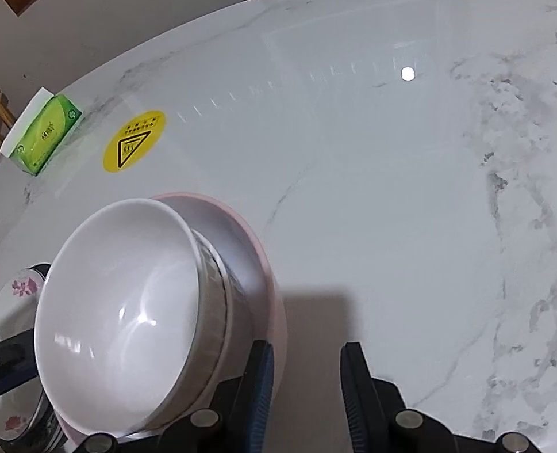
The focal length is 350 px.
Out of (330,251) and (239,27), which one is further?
(239,27)

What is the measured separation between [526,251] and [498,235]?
0.02 m

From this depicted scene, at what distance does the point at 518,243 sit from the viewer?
7.38 inches

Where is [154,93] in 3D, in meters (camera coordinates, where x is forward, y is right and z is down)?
(0.448, -0.173, -0.186)

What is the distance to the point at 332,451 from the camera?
0.17m

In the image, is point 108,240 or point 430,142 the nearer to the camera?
point 108,240

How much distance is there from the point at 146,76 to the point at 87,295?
43.1cm

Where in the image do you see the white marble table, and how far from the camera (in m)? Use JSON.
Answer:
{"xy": [426, 204], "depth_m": 0.225}

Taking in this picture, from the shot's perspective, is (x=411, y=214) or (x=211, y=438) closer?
(x=211, y=438)

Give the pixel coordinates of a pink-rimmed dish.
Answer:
(267, 285)

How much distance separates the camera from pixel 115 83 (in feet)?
1.77

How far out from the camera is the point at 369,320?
19.9 centimetres

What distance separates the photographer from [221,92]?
0.38m

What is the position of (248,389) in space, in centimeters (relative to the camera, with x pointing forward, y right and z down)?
(8.7, -0.9, 4.3)

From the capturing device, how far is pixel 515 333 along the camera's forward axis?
0.16 meters

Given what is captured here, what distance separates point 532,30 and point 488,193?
0.877 ft

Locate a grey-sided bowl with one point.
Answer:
(219,315)

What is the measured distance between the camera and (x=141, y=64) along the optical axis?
21.05 inches

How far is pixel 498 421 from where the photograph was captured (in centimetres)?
14.2

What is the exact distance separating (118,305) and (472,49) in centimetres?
38.5
